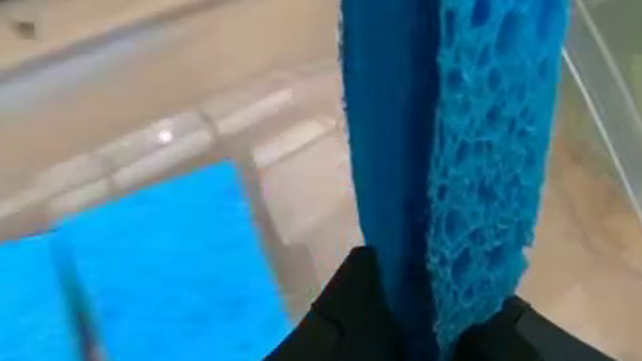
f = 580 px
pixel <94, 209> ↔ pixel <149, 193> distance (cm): 1.8
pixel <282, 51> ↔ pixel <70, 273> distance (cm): 10.9
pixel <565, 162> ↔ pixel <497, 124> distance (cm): 20.8
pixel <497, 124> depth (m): 0.065
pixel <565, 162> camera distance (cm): 25.4
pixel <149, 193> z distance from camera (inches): 7.5
